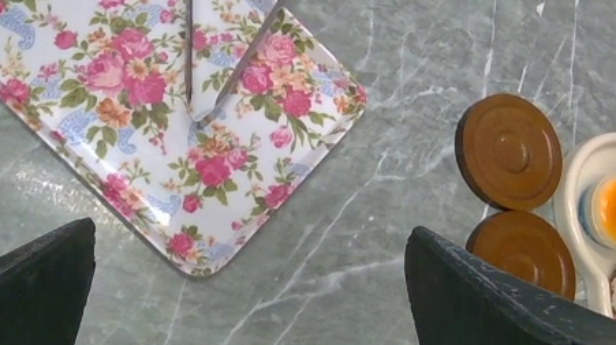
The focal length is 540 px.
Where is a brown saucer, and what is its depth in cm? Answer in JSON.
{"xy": [510, 156], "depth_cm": 48.7}
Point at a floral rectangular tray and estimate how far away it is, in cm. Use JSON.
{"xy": [58, 2], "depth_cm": 40.3}
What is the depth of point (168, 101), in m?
0.410
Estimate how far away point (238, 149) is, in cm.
41.8
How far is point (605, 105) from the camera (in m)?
0.546
